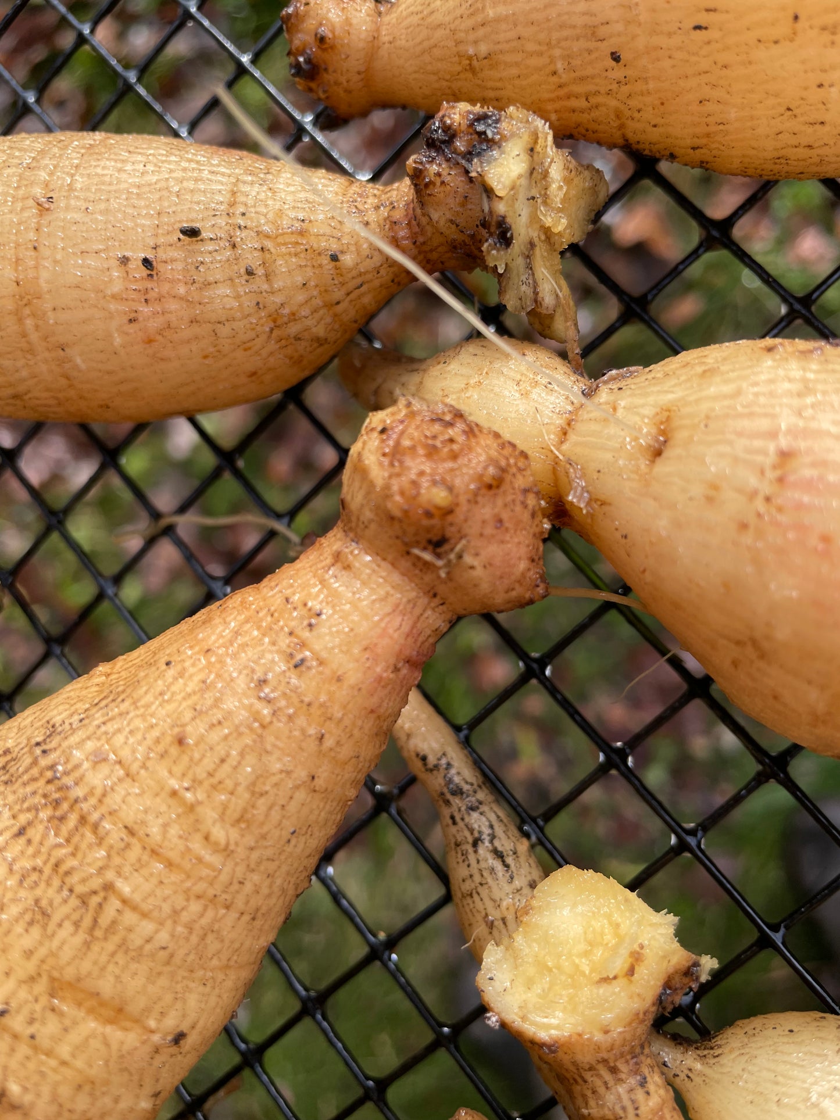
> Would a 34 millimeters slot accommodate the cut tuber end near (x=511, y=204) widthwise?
Yes
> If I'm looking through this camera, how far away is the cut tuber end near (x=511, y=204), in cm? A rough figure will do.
18 centimeters.
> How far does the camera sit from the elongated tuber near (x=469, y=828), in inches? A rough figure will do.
8 inches.
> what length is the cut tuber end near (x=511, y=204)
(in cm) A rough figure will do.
I'd say 4 centimeters.
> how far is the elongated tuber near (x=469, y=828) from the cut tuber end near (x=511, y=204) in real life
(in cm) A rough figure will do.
About 8 centimeters apart.
